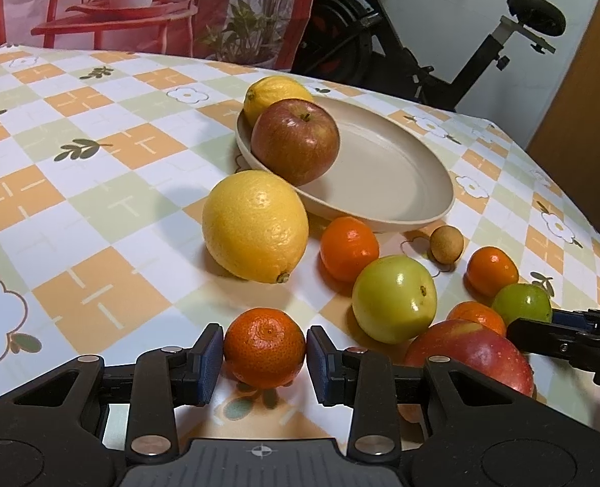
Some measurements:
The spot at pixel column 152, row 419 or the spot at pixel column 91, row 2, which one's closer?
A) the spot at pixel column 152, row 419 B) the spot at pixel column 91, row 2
A

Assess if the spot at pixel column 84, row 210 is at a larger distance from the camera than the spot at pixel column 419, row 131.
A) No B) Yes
A

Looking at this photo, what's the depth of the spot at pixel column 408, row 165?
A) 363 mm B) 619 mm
A

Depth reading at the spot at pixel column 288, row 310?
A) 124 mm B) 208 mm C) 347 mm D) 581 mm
B

